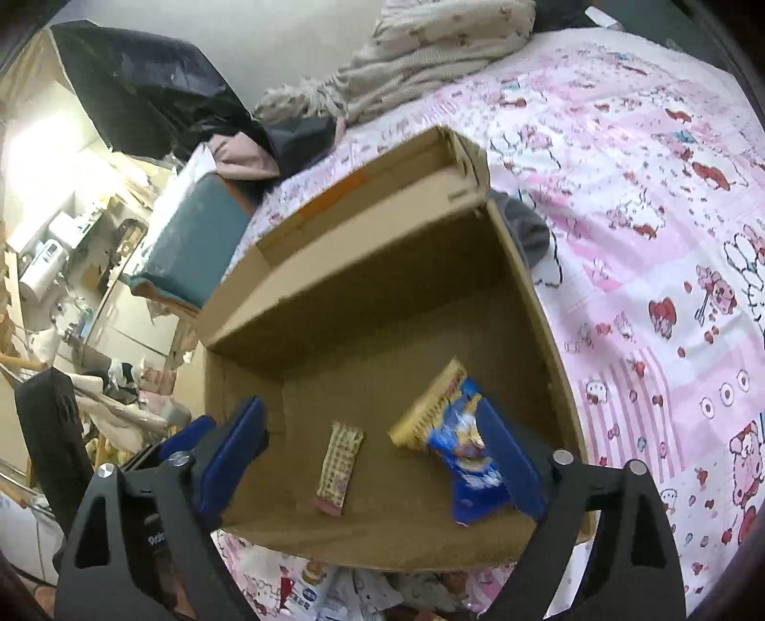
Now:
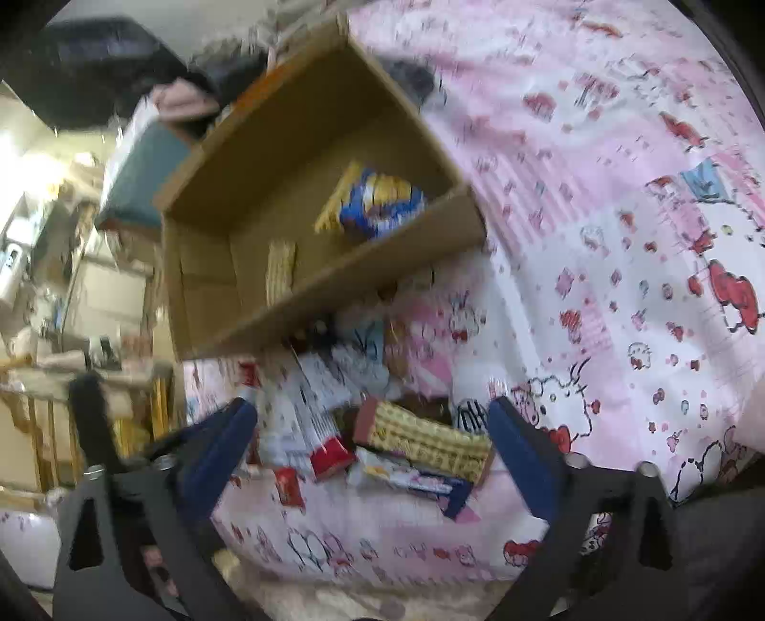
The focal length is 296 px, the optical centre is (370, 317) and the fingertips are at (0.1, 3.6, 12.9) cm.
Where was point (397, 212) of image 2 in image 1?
[495, 463]
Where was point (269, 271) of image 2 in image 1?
[328, 455]
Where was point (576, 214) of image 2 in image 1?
[664, 473]
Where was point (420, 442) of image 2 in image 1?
out of view
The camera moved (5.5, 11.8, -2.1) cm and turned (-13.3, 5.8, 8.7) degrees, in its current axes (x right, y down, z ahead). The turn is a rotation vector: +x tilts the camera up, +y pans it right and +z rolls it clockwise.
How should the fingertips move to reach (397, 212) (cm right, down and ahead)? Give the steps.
Match in image 1: (495, 463)
Lens distortion: too large to triangulate
Estimated depth ≈ 20.1 cm
Right of the camera ≈ 1.9 cm
Down from the camera ≈ -7.6 cm
Offset = (right, down, depth) − fingertips = (1.9, -7.6, 20.1) − (0.1, 3.6, 12.9) = (1.8, -11.2, 7.2) cm
Is that point where the fingertips would close? no
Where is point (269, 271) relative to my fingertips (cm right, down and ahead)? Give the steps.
Match in image 1: (328, 455)
Lens distortion: too large to triangulate
Estimated depth ≈ 29.7 cm
Right of the camera ≈ -10.7 cm
Down from the camera ≈ -4.9 cm
Offset = (right, down, depth) − fingertips = (-10.7, -4.9, 29.7) − (0.1, 3.6, 12.9) = (-10.8, -8.5, 16.8) cm
Is that point where the fingertips would close? no
